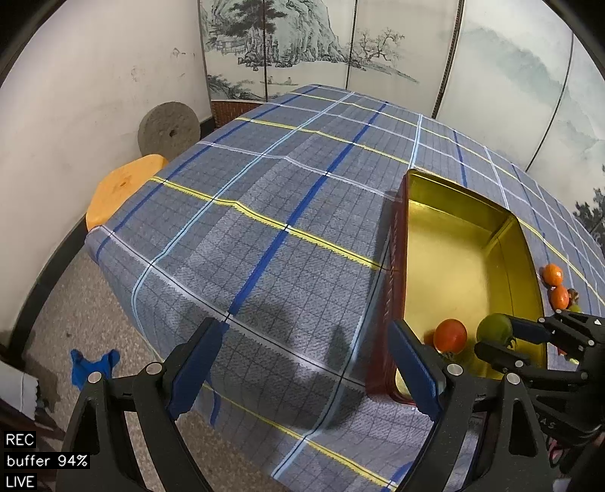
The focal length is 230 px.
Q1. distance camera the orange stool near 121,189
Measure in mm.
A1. 518 mm

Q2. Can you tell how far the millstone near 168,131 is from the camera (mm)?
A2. 1134 mm

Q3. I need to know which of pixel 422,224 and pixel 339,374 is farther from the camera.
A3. pixel 422,224

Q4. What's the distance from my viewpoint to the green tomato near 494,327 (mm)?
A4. 134 mm

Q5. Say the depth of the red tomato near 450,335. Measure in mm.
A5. 148 mm

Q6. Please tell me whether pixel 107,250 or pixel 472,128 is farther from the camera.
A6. pixel 472,128

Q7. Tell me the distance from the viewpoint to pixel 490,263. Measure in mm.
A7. 221 mm

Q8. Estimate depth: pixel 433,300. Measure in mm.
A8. 194 mm

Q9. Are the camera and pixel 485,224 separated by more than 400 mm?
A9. nope

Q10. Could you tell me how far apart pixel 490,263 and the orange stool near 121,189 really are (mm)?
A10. 855 mm

